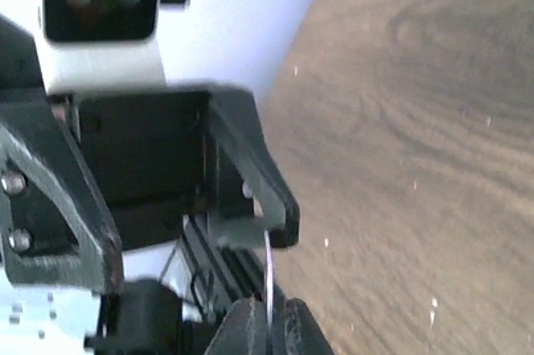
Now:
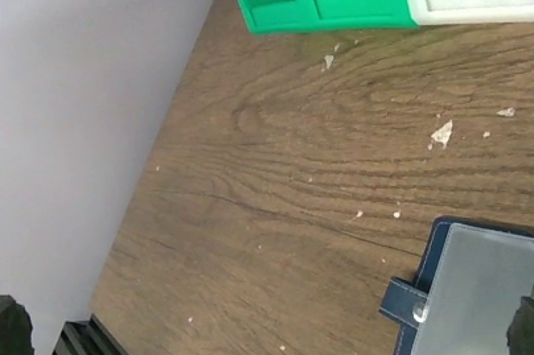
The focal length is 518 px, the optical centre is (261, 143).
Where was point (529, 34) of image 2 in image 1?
out of view
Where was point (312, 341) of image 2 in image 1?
[473, 306]
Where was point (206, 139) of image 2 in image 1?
[356, 48]
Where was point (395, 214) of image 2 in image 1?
out of view
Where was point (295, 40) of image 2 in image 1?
out of view
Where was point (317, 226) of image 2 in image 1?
[493, 179]
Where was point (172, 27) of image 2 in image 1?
out of view
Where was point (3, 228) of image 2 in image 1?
hidden
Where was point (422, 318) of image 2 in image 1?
out of view
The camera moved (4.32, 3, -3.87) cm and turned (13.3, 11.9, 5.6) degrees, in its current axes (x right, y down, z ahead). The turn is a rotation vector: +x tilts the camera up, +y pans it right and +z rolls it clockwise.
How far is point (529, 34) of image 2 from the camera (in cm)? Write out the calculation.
In image 1: out of view, so can't triangulate
Depth by eye ≈ 30.2 cm
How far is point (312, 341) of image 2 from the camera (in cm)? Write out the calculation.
In image 1: (473, 306)
Lens distortion: small
Without the rotation = (473, 306) rotated by (-13.3, -11.9, -5.6) degrees = (391, 417)
Disparity in x = 391 - 312 = 79 px
Pixels from centre = 391 - 261 = 130 px
Depth = (focal length × move right - pixels from centre × move ahead) / disparity = (518 × 4.32 - 130 × (-3.87)) / 79 = (2237.76 - (-503.1)) / 79 = 2740.86 / 79 = 34.7 cm
